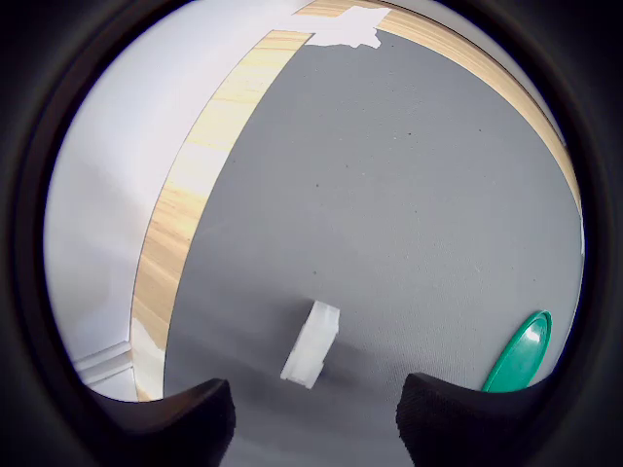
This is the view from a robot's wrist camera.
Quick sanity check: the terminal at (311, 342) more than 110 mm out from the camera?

no

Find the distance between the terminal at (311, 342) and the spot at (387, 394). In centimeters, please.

5.6 cm

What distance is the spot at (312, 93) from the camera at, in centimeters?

11.6 cm

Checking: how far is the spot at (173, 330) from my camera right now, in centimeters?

11.3 cm

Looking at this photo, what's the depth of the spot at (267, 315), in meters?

0.109 m

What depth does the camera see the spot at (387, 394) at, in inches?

4.0 in

